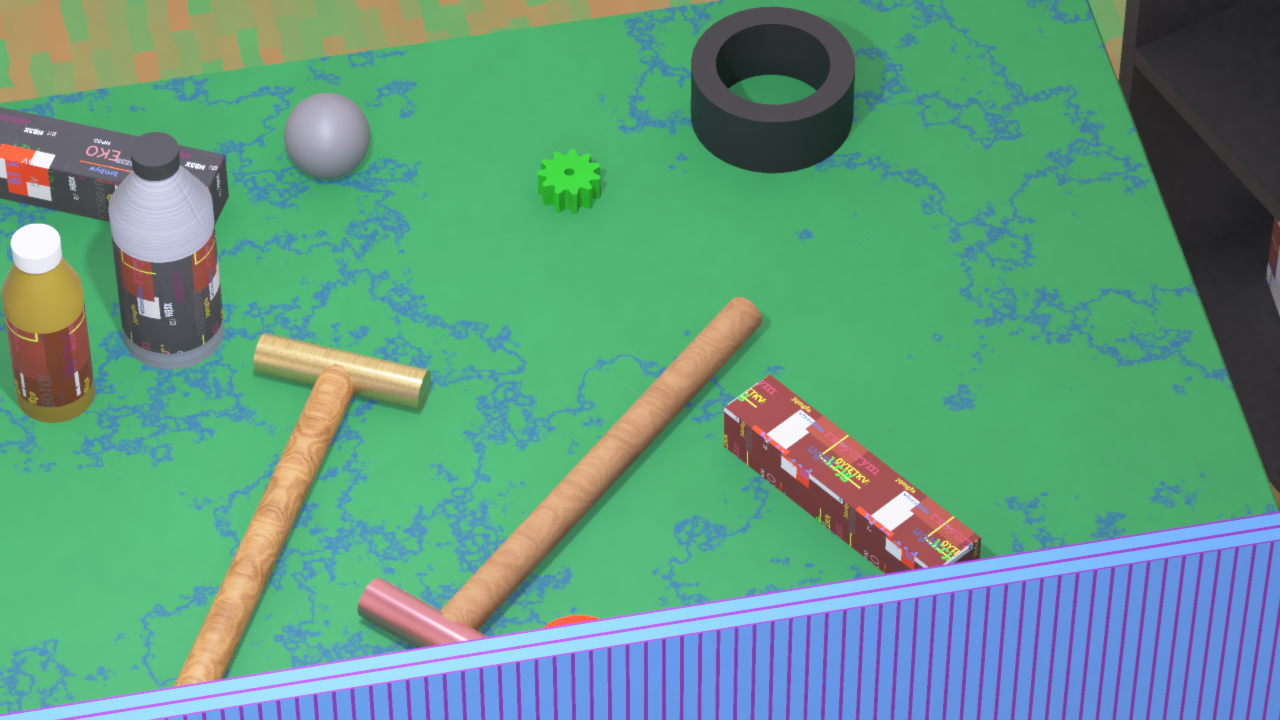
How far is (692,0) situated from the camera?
4.621 m

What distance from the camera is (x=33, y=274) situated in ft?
10.192

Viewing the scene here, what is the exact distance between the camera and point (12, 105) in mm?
3381

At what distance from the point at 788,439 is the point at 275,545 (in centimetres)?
32.4

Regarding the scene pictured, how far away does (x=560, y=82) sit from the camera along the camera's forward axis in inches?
133.64

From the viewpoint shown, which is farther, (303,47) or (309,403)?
(303,47)

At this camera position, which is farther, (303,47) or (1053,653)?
(303,47)

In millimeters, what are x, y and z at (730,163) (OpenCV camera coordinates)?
(60, -130, 3342)

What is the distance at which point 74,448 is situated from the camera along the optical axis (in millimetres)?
3178

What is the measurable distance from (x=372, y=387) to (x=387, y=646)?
195 mm

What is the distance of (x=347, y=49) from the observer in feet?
15.024

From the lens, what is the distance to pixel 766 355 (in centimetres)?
322.9

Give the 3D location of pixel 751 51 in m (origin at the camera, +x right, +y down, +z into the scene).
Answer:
(0.075, -0.206, 3.379)

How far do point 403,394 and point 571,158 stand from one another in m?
0.232

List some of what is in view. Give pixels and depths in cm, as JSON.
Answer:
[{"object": "gear", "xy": [569, 181], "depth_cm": 330.7}, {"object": "ball", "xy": [327, 136], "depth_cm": 329.3}]

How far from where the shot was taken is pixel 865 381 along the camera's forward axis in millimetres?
3214

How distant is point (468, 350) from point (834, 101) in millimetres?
300
